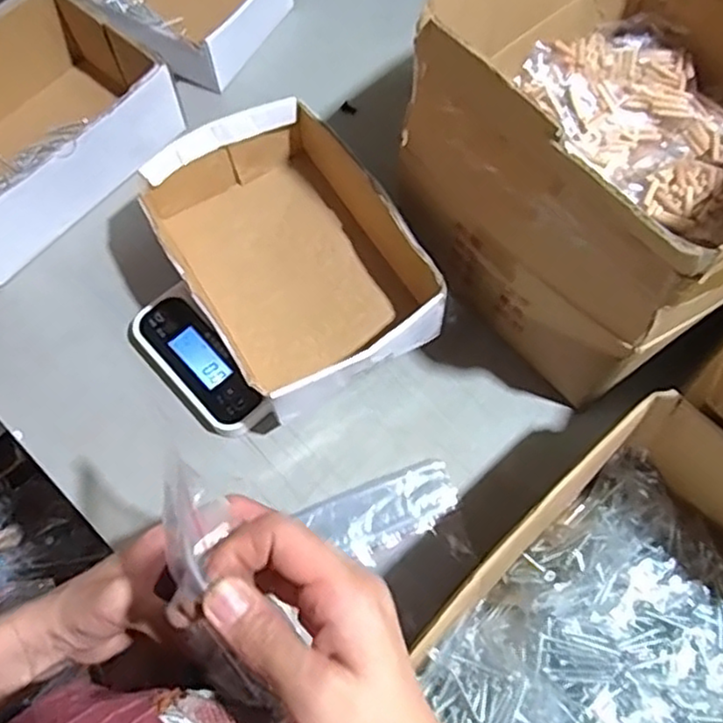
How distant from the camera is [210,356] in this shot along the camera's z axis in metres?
0.581

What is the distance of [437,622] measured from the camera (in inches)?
15.77

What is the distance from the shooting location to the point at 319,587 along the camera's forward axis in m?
0.276

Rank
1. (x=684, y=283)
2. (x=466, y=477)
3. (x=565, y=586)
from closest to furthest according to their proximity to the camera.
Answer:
(x=684, y=283), (x=565, y=586), (x=466, y=477)

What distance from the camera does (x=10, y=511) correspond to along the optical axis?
2.913ft

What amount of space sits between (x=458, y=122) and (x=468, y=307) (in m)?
0.169

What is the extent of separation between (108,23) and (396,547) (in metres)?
0.555

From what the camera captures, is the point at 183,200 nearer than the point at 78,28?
Yes

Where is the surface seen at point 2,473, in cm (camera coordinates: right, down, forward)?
(-46.1, 14.4, 85.7)

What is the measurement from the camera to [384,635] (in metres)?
0.273

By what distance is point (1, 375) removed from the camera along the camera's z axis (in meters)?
0.603

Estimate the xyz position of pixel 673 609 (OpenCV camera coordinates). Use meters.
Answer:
(0.226, 0.179, 0.483)

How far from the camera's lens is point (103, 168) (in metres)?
0.640

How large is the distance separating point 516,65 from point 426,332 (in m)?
0.258

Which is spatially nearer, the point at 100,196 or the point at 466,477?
the point at 466,477

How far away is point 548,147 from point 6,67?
0.566 m

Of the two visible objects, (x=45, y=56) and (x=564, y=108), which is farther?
(x=45, y=56)

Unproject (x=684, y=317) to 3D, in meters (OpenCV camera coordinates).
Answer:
(0.218, -0.030, 0.451)

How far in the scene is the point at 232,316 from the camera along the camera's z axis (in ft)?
1.879

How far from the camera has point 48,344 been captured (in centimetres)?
62.2

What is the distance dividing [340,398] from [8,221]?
0.331m

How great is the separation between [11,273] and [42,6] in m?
0.270

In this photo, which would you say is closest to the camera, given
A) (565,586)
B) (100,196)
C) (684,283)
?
(684,283)
